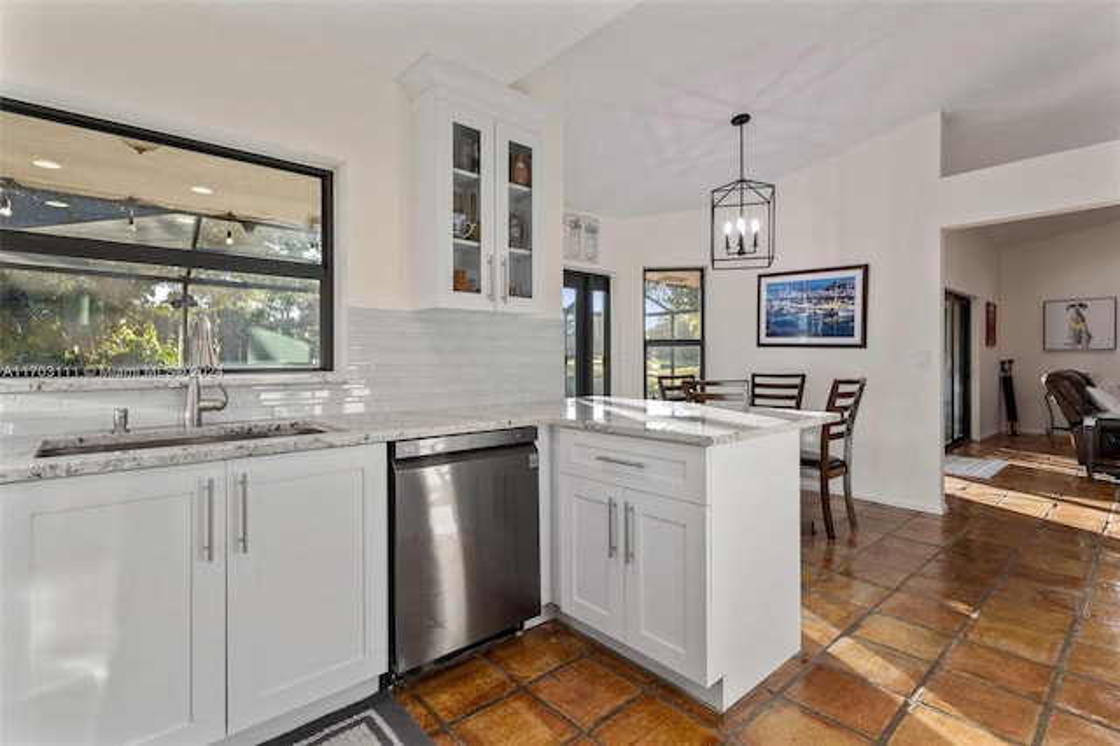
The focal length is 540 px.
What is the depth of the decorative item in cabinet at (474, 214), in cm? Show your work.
Endpoints: (477, 192), (473, 240)
Actual span ≈ 21.8 cm
Apparent span = √((477 - 473)² + (240 - 192)²) = 48 px
Depth = focal length × actual span / apparent span = 540 × 21.8 / 48 = 245.2 cm
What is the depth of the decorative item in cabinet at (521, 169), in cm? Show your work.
Endpoints: (520, 146), (520, 186)
Actual span ≈ 19.0 cm
Apparent span = 186 - 146 = 40 px
Depth = focal length × actual span / apparent span = 540 × 19.0 / 40 = 256.5 cm
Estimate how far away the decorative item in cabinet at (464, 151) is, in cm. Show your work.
Endpoints: (467, 126), (466, 171)
Actual span ≈ 20.0 cm
Apparent span = √((467 - 466)² + (171 - 126)²) = 45 px
Depth = focal length × actual span / apparent span = 540 × 20.0 / 45 = 240.0 cm
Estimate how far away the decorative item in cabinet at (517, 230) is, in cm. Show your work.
Endpoints: (516, 213), (516, 248)
Actual span ≈ 17.1 cm
Apparent span = 248 - 213 = 35 px
Depth = focal length × actual span / apparent span = 540 × 17.1 / 35 = 263.8 cm
